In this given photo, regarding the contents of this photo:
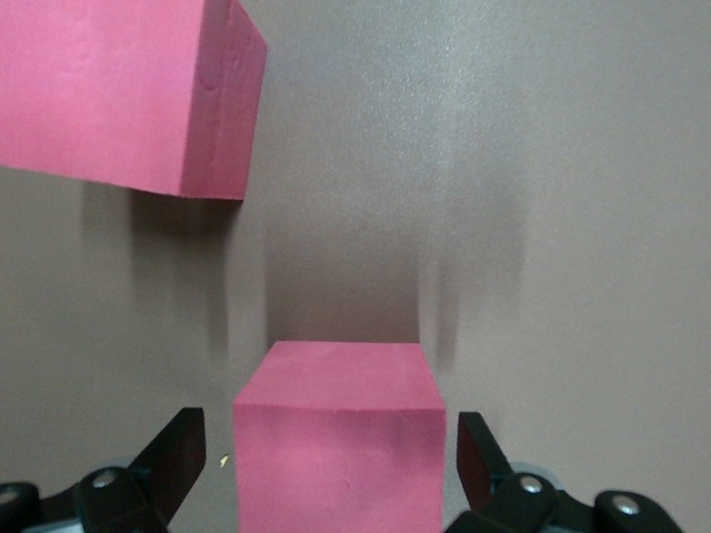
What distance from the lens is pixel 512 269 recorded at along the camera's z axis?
17.3 cm

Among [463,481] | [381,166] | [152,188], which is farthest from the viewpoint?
[381,166]

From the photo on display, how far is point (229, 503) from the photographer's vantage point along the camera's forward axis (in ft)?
0.626

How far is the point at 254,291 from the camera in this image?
17.7 cm

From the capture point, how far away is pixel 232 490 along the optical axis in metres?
0.190

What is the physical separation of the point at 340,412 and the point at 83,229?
0.134 m

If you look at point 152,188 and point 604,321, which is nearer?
point 152,188

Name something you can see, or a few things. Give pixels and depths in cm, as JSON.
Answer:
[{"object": "red foam cube", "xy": [339, 439], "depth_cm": 12.1}]

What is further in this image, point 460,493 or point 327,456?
point 460,493

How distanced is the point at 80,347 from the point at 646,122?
246 millimetres

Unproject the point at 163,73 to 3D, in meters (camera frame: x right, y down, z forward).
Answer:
(-0.050, -0.051, 0.110)

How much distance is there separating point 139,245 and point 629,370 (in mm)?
209

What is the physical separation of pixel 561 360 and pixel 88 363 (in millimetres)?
200

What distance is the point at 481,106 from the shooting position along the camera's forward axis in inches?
6.46

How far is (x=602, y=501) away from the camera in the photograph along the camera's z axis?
97 millimetres

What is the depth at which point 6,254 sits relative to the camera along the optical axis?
0.177 metres

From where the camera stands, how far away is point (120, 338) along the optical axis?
0.594 ft

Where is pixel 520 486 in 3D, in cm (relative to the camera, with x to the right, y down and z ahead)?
(3.9, 5.3, 10.4)
